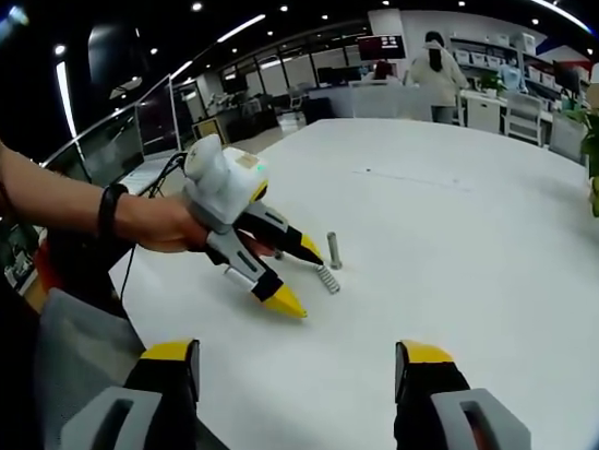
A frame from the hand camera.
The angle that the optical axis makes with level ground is 34°.
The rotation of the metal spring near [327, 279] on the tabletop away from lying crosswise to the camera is 65°.
